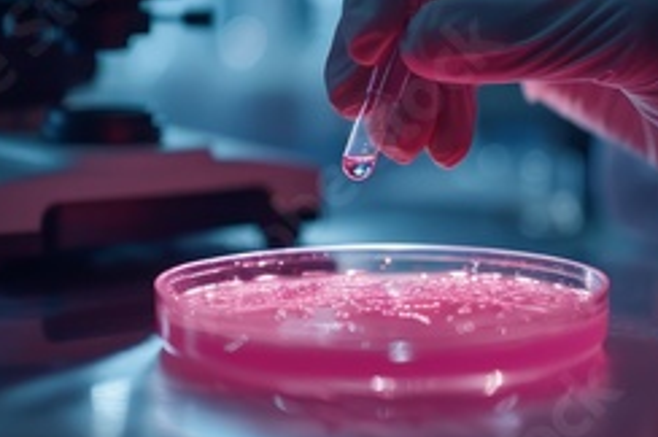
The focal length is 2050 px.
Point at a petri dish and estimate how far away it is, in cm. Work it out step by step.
Location: (384, 319)
Endpoints: (157, 319), (605, 319)
Size in pixels = 605 - 157 = 448 px
Physical size ≈ 9.2 cm
Depth = focal length * physical size / size in pixels = 2050 * 9.2 / 448 = 42.1 cm
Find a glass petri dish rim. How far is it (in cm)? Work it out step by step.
Location: (386, 260)
Endpoints: (155, 281), (602, 271)
Size in pixels = sqrt((602 - 155)^2 + (281 - 271)^2) = 447 px
Physical size ≈ 10.0 cm
Depth = focal length * physical size / size in pixels = 2050 * 10.0 / 447 = 45.9 cm
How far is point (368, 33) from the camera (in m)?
0.450
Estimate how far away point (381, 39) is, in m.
0.454
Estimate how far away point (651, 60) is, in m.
0.459
